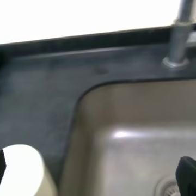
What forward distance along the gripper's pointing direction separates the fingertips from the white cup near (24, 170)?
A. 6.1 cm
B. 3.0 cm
A
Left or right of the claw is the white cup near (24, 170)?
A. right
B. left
B
